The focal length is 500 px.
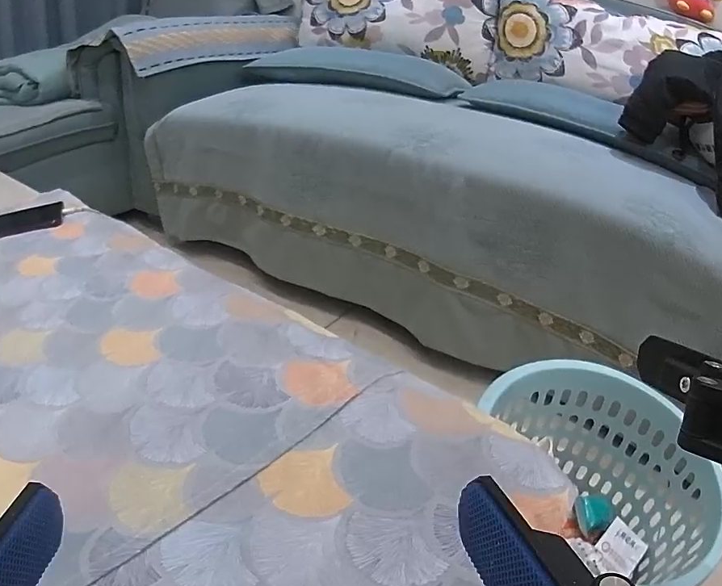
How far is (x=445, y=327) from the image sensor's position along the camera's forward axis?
956mm

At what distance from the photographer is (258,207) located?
111.9cm

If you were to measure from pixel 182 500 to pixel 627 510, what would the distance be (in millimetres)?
481

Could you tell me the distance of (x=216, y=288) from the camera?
41.5cm

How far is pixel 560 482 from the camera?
0.873 feet

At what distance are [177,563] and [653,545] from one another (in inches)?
18.49

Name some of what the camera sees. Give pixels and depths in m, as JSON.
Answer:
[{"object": "patterned tablecloth", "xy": [69, 429], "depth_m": 0.258}, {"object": "basket", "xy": [666, 461], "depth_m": 0.430}, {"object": "black phone", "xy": [4, 227], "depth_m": 0.509}]

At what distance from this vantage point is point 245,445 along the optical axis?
0.877 ft

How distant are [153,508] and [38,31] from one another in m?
2.493

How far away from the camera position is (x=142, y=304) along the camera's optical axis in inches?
15.22

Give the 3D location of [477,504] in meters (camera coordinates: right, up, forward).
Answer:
(0.028, -0.045, 0.102)

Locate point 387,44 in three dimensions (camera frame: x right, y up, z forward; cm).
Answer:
(10.7, 73.5, 135.3)

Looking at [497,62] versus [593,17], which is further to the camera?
[497,62]

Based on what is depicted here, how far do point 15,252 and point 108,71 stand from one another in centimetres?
107.9

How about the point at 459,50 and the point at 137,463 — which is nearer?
the point at 137,463

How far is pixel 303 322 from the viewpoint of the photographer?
38.7cm

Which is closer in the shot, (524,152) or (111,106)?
(524,152)

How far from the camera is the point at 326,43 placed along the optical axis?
4.779 ft
